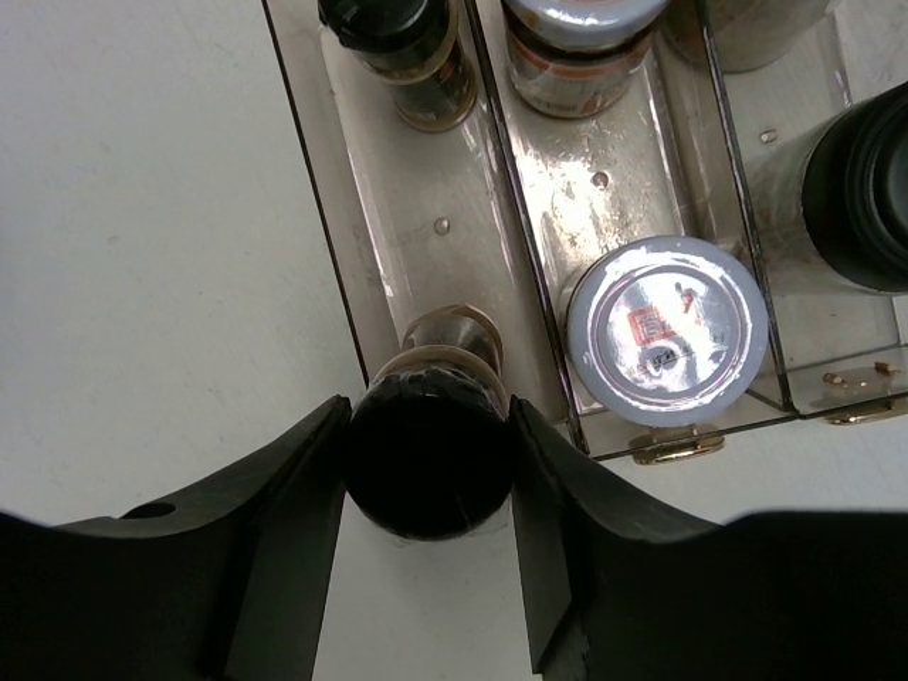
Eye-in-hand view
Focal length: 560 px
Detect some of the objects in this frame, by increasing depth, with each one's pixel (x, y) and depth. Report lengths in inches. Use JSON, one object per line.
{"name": "jar with black lid", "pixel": [832, 203], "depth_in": 6.4}
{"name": "jar with silver lid", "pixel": [663, 332], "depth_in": 6.9}
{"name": "clear plastic tray", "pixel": [493, 213], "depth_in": 10.8}

